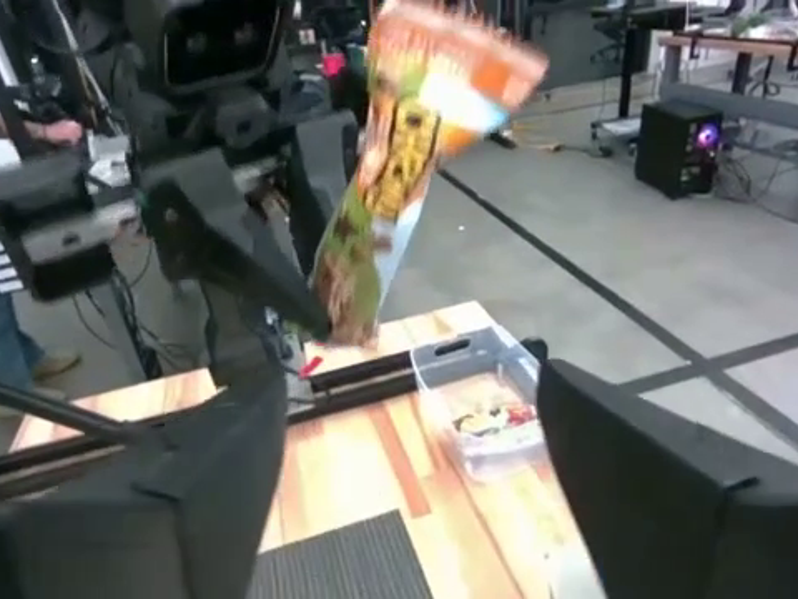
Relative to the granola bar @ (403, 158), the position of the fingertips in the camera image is lower.
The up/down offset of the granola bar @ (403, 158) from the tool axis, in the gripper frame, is 40 millimetres up.
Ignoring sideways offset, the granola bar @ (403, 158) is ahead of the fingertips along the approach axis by 43 millimetres.
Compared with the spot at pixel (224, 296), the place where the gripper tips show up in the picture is lower.
